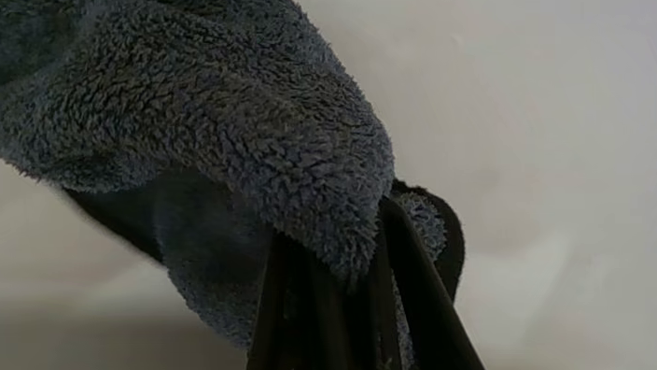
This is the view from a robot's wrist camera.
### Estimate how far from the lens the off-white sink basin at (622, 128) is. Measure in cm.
roughly 22.6 centimeters

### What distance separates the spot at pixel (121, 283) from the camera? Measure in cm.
roughly 21.8 centimeters

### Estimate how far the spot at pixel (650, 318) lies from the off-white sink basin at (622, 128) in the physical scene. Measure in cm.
roughly 7.0 centimeters

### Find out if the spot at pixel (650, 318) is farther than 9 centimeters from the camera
yes

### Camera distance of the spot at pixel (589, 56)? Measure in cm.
roughly 22.3 centimeters

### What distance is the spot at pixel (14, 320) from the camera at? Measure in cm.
roughly 21.1 centimeters

